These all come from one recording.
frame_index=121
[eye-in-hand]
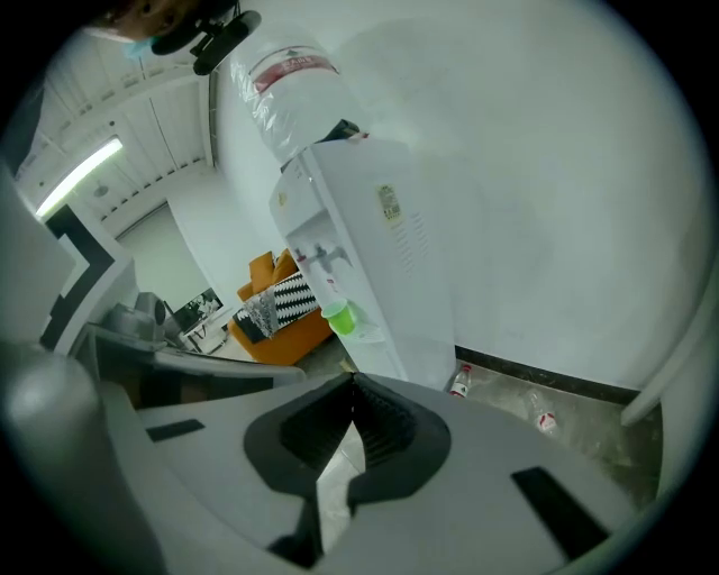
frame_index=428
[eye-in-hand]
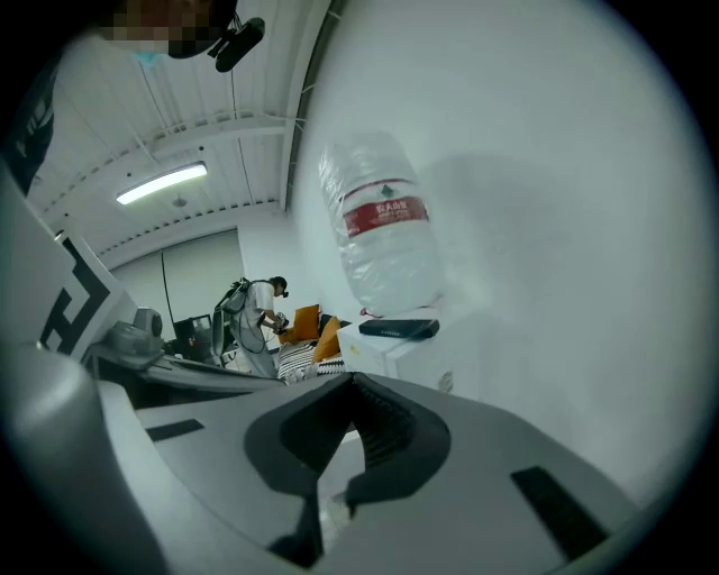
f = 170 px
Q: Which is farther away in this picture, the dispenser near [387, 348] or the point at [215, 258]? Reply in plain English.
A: The point at [215, 258] is further away.
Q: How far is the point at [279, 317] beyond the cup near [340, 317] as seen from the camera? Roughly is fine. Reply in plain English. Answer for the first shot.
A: The point at [279, 317] is 14in farther back.
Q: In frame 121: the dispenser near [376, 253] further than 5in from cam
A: yep
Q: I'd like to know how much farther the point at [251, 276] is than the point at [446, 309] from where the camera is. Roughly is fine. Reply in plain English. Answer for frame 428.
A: That's about 98in.
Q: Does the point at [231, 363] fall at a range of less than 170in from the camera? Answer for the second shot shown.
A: yep
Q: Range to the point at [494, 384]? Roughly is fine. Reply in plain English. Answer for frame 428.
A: 15in.
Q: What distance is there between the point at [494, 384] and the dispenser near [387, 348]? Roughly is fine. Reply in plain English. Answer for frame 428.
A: Roughly 16in.
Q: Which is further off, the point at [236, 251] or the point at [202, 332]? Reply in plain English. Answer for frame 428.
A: It would be the point at [236, 251].
